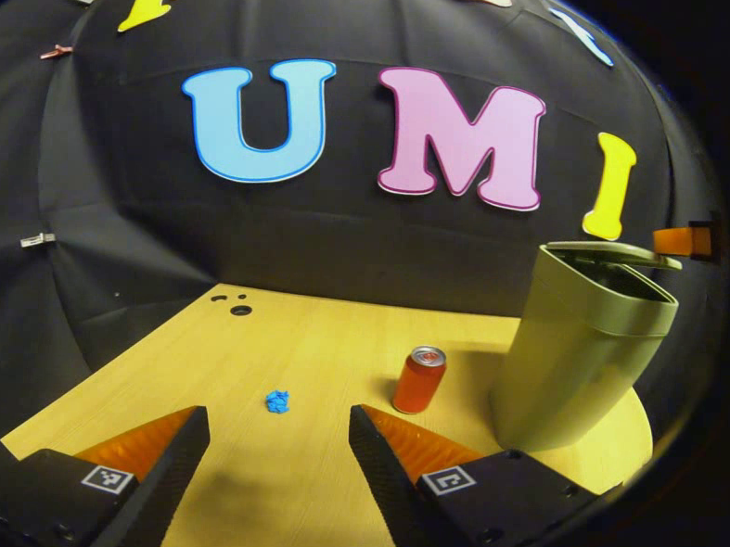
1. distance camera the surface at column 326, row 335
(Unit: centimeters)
roughly 60.1 cm
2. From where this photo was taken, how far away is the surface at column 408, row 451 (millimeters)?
roughly 104 mm
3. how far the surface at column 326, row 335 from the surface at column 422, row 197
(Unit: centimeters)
roughly 37.5 cm
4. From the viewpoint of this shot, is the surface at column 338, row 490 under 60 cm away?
yes
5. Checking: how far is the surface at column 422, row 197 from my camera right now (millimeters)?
roughly 581 mm
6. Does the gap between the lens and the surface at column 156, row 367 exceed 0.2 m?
yes
